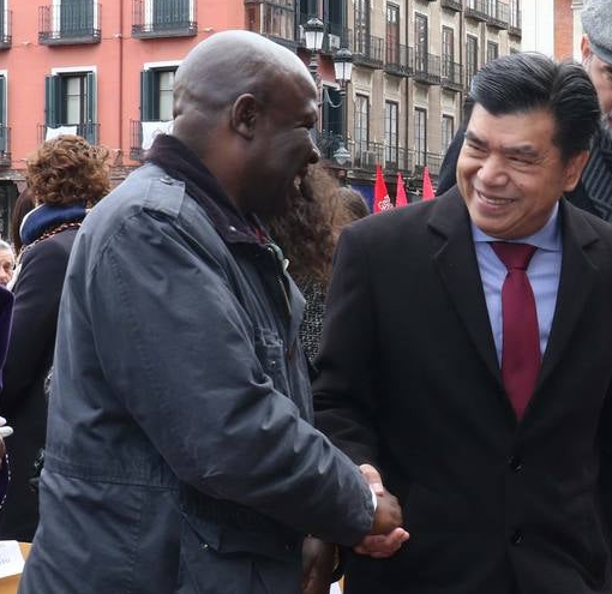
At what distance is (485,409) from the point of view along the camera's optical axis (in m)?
3.01

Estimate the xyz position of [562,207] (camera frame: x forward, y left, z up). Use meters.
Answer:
(3.20, -0.47, 0.16)

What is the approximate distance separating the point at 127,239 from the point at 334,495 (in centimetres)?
48

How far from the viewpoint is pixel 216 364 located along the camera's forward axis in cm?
248

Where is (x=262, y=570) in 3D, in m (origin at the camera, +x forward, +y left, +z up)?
(2.59, 0.07, -0.41)

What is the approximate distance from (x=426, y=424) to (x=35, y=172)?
2286 millimetres

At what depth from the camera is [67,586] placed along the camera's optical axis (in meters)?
2.58

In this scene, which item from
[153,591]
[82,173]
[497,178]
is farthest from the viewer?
[82,173]

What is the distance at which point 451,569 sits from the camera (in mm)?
2990

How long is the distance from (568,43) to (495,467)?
109 feet

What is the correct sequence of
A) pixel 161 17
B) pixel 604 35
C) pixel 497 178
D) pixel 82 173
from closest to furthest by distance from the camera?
pixel 497 178 < pixel 604 35 < pixel 82 173 < pixel 161 17

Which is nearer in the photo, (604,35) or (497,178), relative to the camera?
(497,178)

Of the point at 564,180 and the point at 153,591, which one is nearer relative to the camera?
the point at 153,591

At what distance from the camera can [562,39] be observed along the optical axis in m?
35.4

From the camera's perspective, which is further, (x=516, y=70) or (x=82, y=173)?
(x=82, y=173)

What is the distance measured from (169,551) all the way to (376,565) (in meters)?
0.63

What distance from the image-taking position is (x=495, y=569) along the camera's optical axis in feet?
9.75

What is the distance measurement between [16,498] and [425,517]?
2332 millimetres

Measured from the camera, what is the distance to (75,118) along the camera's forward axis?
4219 cm

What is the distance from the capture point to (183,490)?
2.54 metres

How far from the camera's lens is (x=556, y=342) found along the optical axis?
3023mm

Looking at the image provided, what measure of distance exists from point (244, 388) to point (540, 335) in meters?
0.79

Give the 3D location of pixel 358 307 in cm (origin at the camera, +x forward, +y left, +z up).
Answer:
(309, -9, -2)
